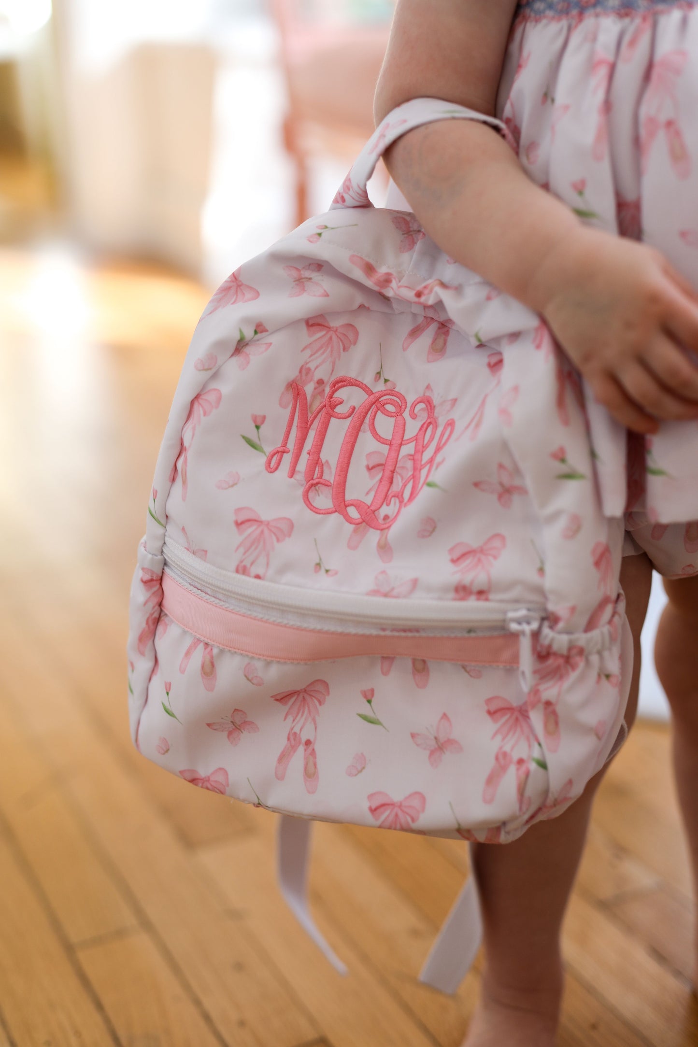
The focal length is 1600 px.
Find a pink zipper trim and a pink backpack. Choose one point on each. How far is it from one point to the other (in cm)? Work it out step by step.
Pink zipper trim: at (322, 642), depth ≈ 71.5 cm
Pink backpack: at (380, 551), depth ≈ 71.9 cm
Difference in the image plane ≈ 4.8 cm
Depth difference = 71.9 − 71.5 = 0.4 cm
Distance = √(difference in the image plane² + depth difference²) = √(4.8² + 0.4²) = 4.8 cm
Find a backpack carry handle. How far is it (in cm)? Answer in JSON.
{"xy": [392, 132], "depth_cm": 72.0}
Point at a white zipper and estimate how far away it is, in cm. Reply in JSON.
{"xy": [357, 605], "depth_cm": 70.4}
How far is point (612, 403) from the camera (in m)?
0.669
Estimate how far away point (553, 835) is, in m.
0.830
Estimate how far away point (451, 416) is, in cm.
72.0
